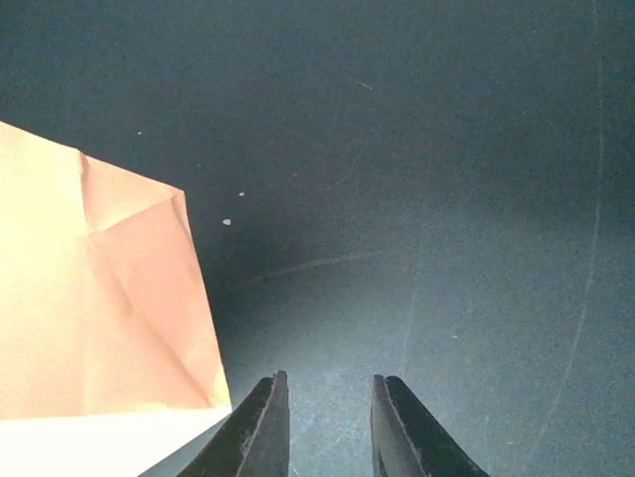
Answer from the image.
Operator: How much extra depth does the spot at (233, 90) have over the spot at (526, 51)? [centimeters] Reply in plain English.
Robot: Along the optical axis, the spot at (233, 90) lies beyond the spot at (526, 51) by 4.9 cm.
